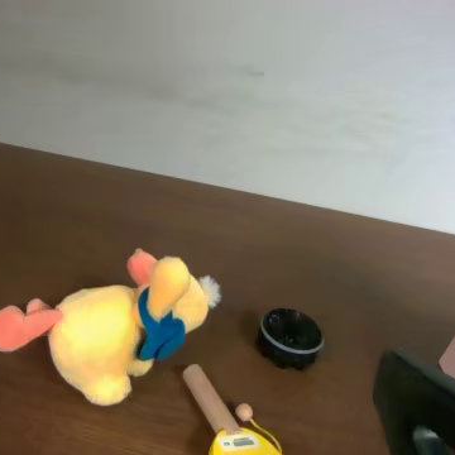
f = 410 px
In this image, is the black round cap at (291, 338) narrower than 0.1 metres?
yes
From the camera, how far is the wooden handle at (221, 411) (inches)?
Somewhere near 10.7 inches.
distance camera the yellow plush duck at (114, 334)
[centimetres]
Looks like 26.4 centimetres.
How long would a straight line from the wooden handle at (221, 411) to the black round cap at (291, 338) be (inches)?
The distance is about 3.9 inches.
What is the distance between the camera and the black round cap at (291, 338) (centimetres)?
Approximately 34.2 centimetres.
